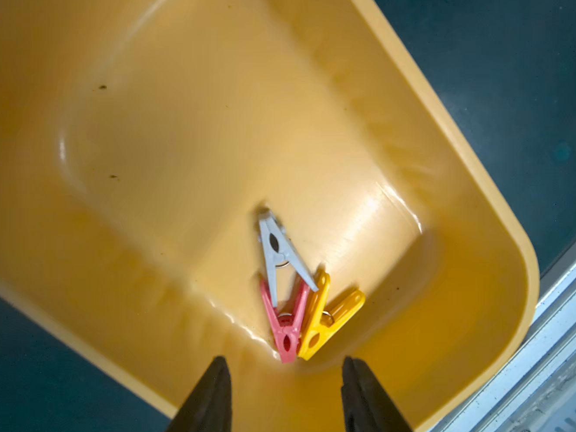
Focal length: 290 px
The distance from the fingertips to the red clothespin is nine centimetres.
